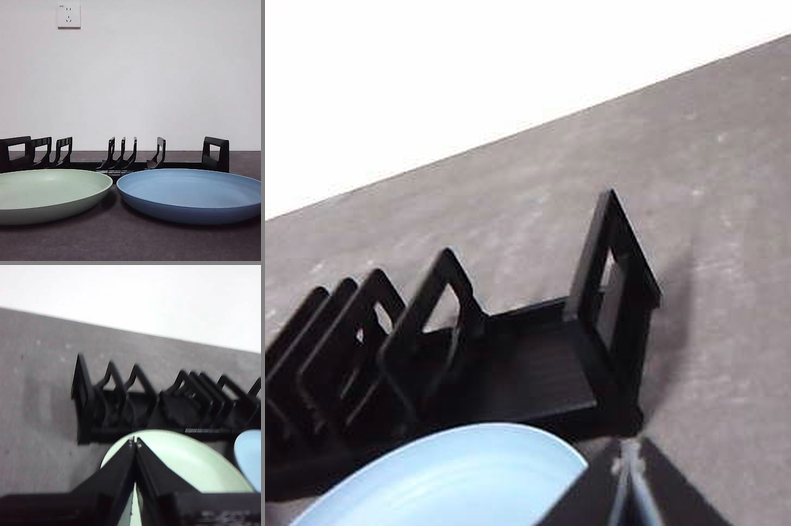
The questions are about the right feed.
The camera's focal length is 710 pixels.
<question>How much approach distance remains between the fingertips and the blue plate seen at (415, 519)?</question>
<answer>158 millimetres</answer>
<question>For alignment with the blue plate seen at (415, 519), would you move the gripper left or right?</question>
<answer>Left</answer>
